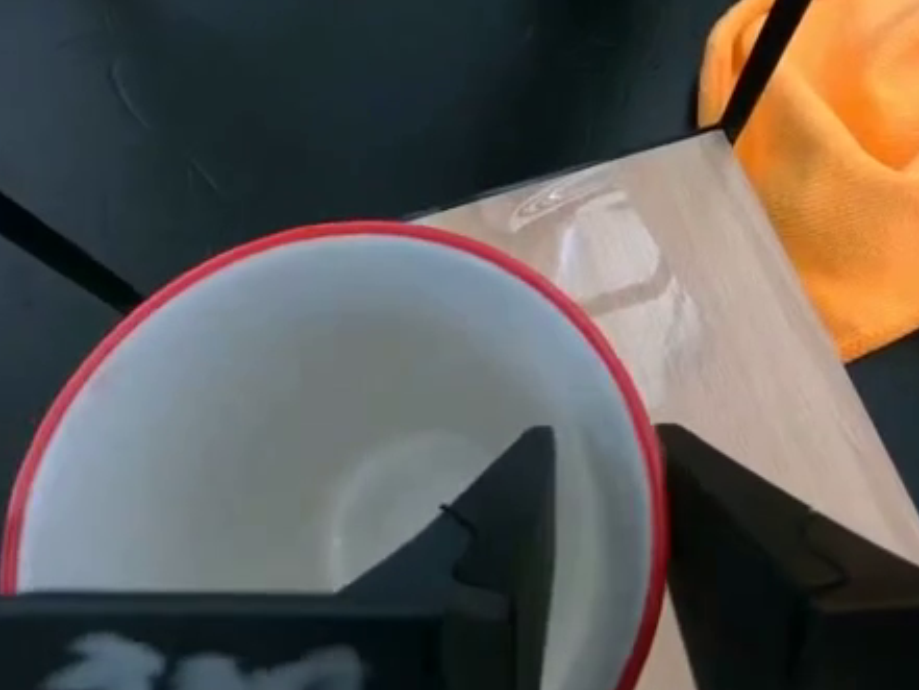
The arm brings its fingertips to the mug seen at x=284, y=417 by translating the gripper 5.4 centimetres to the left, 0.2 centimetres up and 0.7 centimetres forward.
